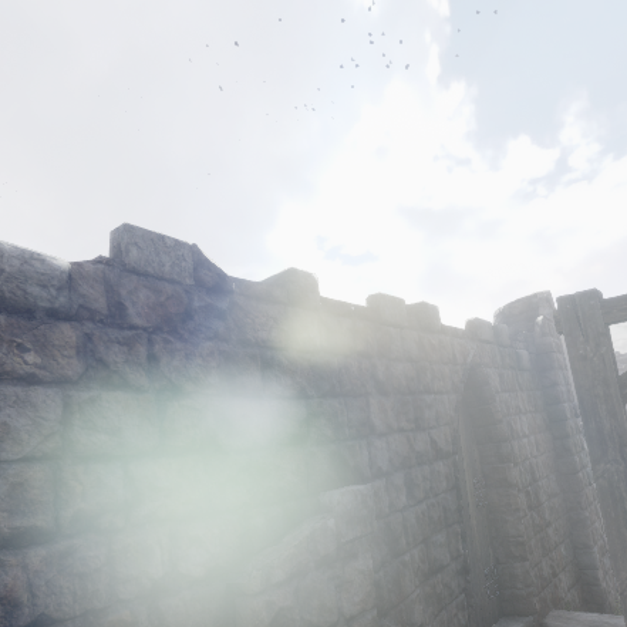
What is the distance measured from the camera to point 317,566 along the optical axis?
10.4ft

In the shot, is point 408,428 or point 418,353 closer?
point 408,428

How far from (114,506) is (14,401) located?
81 centimetres

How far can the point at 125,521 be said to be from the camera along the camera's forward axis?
2.49 meters

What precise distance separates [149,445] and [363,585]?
2.13 metres

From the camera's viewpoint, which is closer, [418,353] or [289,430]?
[289,430]

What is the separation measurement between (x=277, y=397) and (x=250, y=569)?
52.8 inches

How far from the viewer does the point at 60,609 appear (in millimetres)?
2105

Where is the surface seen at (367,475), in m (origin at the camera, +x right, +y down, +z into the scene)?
(0.53, 1.61, 4.36)

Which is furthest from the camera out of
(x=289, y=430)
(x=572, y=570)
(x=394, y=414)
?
(x=572, y=570)

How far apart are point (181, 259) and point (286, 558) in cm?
227

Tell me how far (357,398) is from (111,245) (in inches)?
106

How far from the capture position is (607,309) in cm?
374

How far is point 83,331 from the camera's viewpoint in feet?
8.69

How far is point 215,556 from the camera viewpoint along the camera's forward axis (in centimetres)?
287

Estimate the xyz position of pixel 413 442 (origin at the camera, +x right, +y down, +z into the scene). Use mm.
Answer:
(1155, 1529, 5246)

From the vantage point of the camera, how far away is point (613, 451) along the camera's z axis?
11.5 feet

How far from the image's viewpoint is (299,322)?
13.6 feet

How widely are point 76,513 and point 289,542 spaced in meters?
1.47

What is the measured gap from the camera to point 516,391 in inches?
336

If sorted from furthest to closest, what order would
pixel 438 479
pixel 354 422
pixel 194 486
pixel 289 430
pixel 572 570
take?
pixel 572 570
pixel 438 479
pixel 354 422
pixel 289 430
pixel 194 486

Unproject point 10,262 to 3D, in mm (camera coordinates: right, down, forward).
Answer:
(-1664, -273, 2450)
